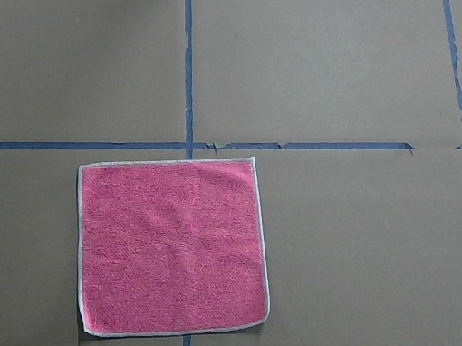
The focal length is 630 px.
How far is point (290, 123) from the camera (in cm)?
90.9
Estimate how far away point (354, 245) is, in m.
0.848
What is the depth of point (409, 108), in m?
0.927
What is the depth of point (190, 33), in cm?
96.7
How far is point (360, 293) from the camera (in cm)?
82.2
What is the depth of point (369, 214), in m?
0.864
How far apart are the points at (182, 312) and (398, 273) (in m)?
0.287
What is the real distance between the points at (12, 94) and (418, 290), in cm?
63.4
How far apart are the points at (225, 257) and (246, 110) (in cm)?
22.9
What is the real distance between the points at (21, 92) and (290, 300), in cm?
49.0
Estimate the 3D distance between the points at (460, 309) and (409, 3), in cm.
48.5
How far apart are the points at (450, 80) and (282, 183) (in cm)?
30.6
